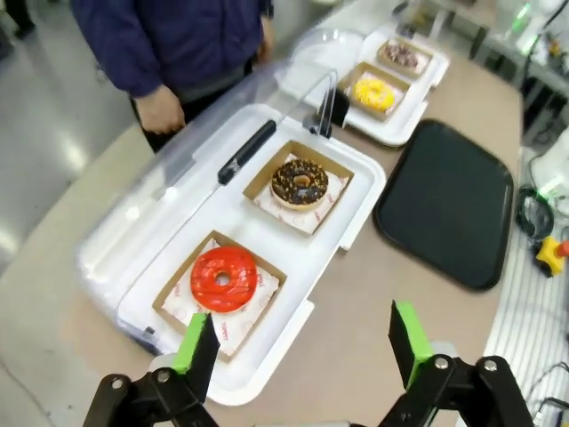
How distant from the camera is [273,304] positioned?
440mm

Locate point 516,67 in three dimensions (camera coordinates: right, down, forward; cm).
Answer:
(120.9, -87.6, 126.3)

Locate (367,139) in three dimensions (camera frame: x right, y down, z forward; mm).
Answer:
(152, -181, 608)

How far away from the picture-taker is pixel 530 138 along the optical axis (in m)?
1.59

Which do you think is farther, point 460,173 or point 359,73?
point 359,73

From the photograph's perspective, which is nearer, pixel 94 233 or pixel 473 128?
pixel 94 233

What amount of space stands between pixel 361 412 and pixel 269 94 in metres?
0.46

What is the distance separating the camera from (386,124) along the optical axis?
2.011 ft

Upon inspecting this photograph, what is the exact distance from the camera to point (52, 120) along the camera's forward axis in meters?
1.68

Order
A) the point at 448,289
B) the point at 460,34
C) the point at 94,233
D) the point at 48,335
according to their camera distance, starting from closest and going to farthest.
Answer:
the point at 94,233 < the point at 448,289 < the point at 48,335 < the point at 460,34

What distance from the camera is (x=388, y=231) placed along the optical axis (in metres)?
0.51

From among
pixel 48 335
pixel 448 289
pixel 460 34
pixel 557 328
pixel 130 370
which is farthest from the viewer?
pixel 460 34

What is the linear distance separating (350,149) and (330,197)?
106 mm

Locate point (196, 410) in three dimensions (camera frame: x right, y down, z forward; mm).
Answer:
(-28, 52, 80)

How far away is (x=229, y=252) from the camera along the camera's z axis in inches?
17.23

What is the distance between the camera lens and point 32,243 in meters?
1.27

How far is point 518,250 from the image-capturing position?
652 mm

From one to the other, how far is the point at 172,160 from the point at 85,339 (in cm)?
30.3

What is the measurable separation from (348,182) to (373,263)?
141mm

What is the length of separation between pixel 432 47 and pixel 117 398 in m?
1.03

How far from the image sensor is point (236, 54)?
59.2cm

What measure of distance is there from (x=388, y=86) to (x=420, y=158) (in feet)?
0.69

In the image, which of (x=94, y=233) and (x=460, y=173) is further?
(x=460, y=173)
